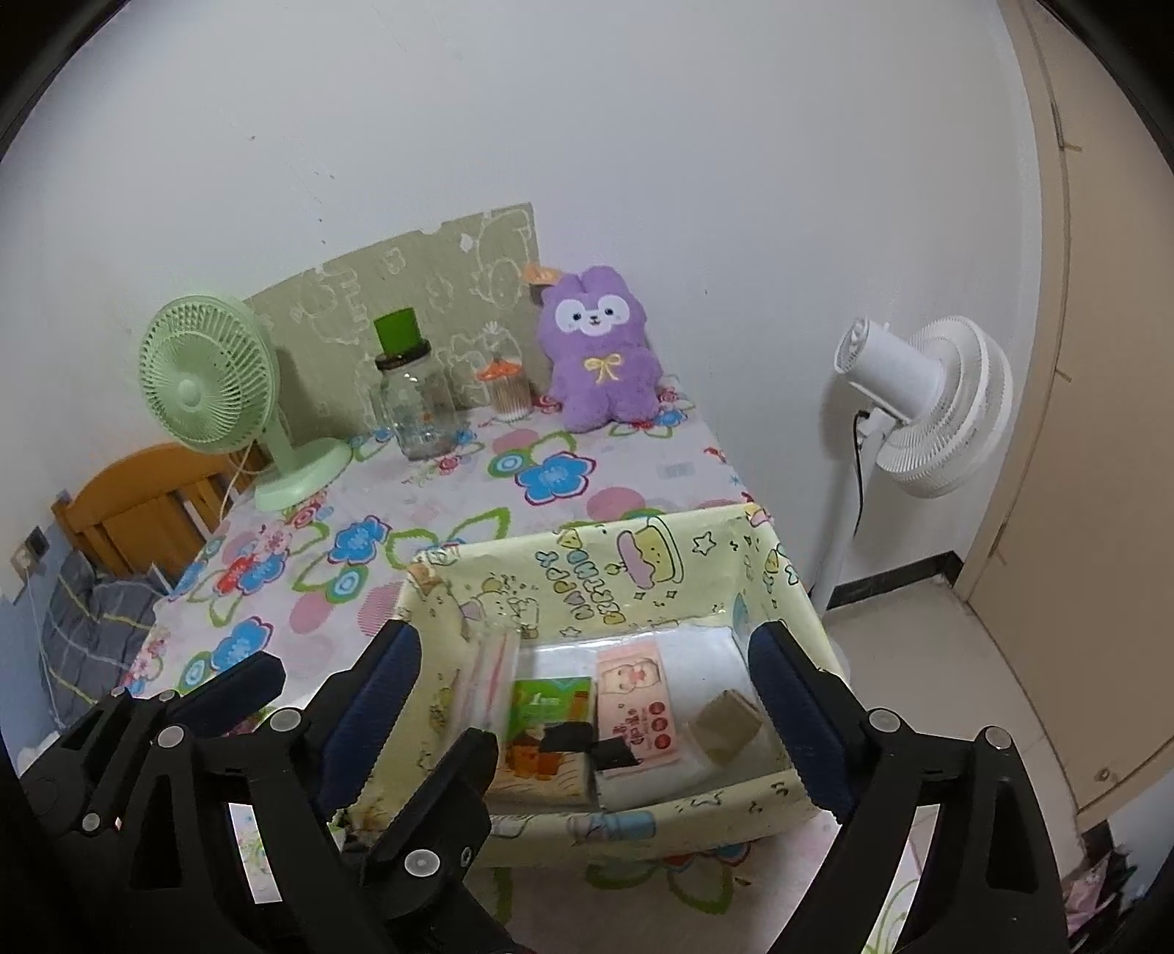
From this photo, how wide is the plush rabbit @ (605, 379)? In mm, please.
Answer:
120 mm
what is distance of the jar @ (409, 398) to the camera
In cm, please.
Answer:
50.7 cm
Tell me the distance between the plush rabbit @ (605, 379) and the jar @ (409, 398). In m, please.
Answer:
0.235 m
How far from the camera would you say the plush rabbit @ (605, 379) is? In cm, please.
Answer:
51.0 cm
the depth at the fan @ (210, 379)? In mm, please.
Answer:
368 mm
